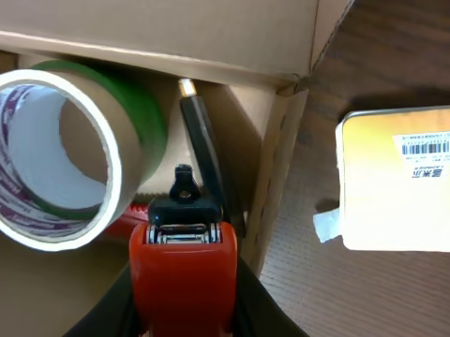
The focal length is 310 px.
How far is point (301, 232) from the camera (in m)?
0.20
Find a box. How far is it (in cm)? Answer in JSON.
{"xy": [13, 290], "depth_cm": 17.6}
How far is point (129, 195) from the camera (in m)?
0.15
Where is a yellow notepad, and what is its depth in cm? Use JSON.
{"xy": [415, 153], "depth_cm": 15.9}
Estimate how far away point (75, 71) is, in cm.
15.0
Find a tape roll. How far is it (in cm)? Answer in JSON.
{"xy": [51, 207], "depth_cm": 17.7}
